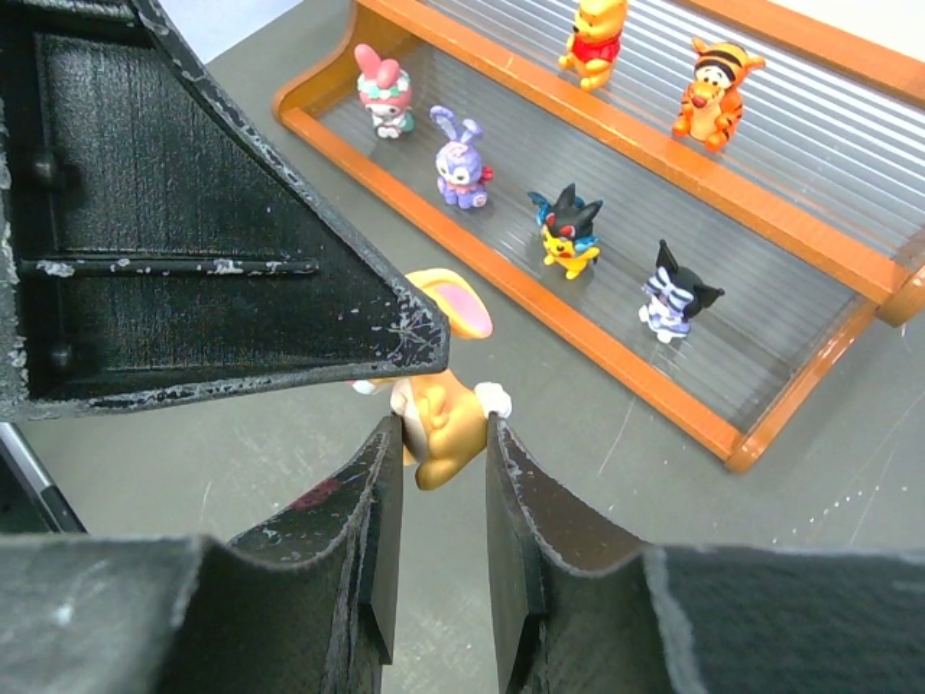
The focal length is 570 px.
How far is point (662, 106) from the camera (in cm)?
30.2
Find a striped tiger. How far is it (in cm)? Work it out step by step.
Position in the image: (707, 90)
Edges: (691, 136), (732, 44)
Span in pixels = sqrt((732 - 691)^2 + (136 - 44)^2) = 101 px
Real span: about 4.5 cm
Distance from the camera = focal length * real span / span in pixels = 570 * 4.5 / 101 = 25.4 cm
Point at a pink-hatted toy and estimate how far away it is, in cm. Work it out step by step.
Position in the image: (383, 90)
Edges: (382, 59), (389, 140)
Span in pixels = sqrt((389 - 382)^2 + (140 - 59)^2) = 81 px
Real span: about 6.8 cm
Distance from the camera = focal length * real span / span in pixels = 570 * 6.8 / 81 = 47.9 cm
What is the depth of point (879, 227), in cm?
26.1
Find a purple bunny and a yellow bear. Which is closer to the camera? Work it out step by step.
Purple bunny: pixel (460, 158), depth: about 41.5 cm
Yellow bear: pixel (600, 35), depth: about 28.7 cm
Depths: 28.7 < 41.5
Closer to the camera: yellow bear
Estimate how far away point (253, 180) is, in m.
0.102
